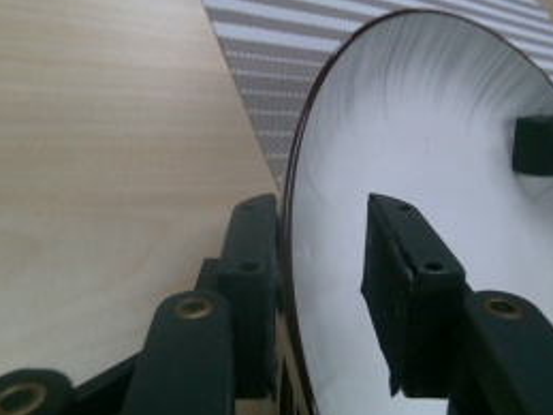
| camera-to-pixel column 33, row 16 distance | 19 centimetres |
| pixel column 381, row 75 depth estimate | 16 centimetres |
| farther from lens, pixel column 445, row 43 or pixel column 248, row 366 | pixel column 445, row 43 |
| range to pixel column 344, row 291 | 14 centimetres |
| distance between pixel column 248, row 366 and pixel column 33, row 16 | 18 centimetres |
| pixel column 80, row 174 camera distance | 16 centimetres |
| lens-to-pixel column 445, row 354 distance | 7 centimetres |
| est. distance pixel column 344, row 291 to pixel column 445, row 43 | 10 centimetres |
